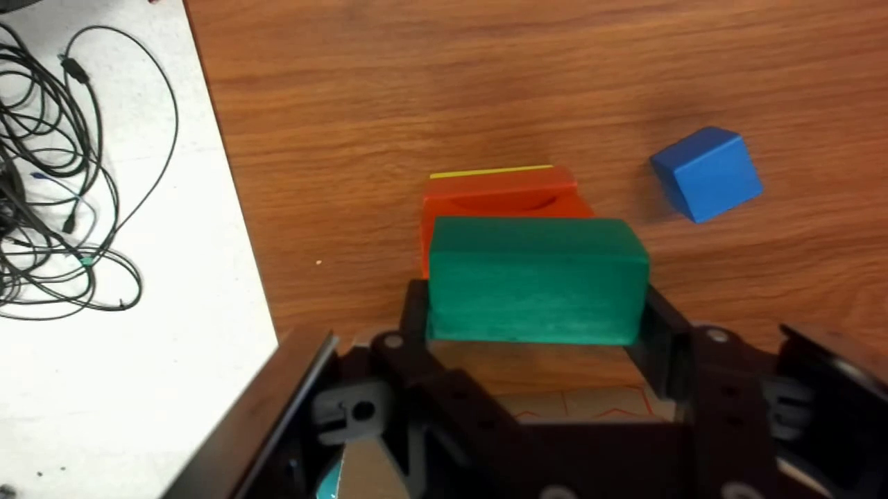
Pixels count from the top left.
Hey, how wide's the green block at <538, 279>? 3.8 cm
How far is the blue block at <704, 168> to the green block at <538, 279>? 12.4 cm
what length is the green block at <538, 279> 6.0 cm
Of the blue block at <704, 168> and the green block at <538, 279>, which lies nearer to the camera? the green block
